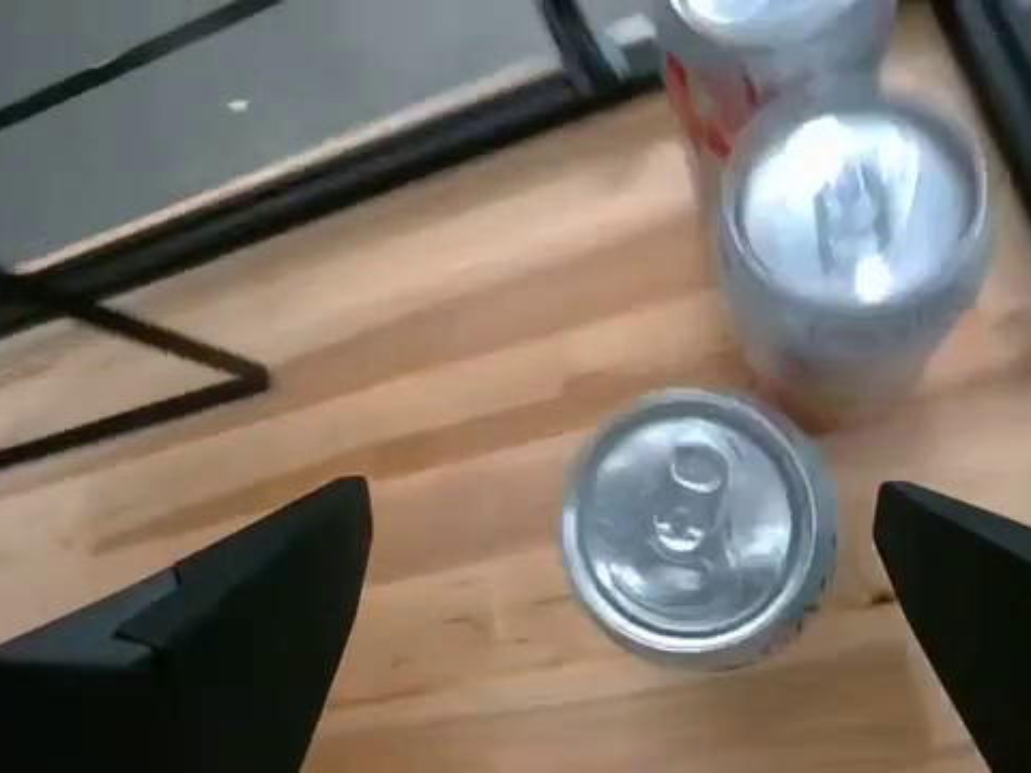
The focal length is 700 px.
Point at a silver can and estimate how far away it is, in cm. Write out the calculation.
Location: (855, 222)
Endpoints: (723, 270), (990, 242)
Apparent span = sqrt((990 - 723)^2 + (270 - 242)^2) = 268 px
Actual span: about 5.8 cm
Depth = focal length * actual span / apparent span = 700 * 5.8 / 268 = 15.1 cm
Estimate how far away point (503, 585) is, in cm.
28.0
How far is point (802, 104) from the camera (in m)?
0.168
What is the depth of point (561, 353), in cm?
29.8
